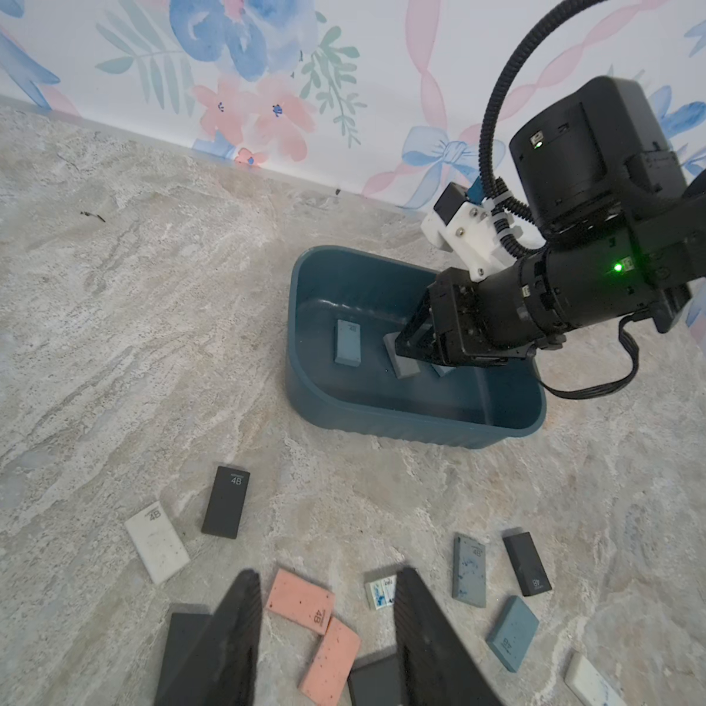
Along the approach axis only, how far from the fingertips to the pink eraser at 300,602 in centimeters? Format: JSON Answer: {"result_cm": 10.8}
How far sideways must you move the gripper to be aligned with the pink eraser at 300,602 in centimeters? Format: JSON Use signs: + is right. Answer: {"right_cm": -2.0}
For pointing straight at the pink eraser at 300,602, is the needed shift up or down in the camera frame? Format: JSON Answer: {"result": "down"}
